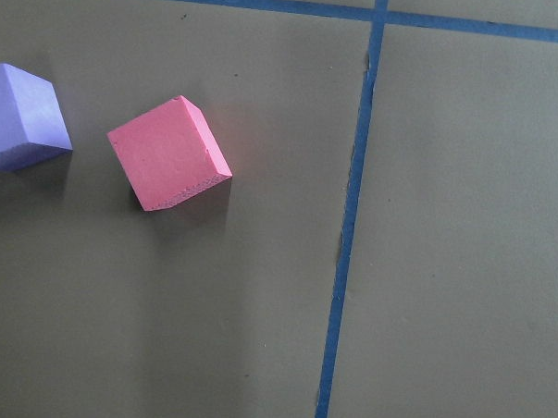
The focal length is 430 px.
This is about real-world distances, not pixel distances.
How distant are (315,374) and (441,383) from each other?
105 mm

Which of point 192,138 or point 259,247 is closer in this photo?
point 192,138

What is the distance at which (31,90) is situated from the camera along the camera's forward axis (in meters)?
0.326

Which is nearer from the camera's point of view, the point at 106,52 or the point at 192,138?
the point at 192,138

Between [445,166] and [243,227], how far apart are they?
172 millimetres

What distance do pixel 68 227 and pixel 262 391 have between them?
0.218 metres

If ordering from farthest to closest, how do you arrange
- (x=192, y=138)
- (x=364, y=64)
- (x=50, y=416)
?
1. (x=50, y=416)
2. (x=364, y=64)
3. (x=192, y=138)

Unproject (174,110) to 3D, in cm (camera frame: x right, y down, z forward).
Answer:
(-7.3, -6.9, 29.8)

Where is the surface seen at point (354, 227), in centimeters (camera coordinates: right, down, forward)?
(6.3, 1.6, 35.5)

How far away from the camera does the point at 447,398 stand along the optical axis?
1.167ft

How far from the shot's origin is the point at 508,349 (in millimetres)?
352

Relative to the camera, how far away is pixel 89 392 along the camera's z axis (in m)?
0.370

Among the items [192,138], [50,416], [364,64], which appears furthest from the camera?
[50,416]

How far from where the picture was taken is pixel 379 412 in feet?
1.177

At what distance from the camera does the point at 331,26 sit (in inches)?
13.75

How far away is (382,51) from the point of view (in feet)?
1.142

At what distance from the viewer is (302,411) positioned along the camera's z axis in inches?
14.24

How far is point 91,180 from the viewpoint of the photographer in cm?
36.4

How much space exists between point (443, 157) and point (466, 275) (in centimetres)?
9.8

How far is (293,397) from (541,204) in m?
0.258

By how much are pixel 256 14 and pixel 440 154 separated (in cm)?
18.9

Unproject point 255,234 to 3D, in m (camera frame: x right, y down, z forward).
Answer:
(-0.019, 0.021, 0.358)
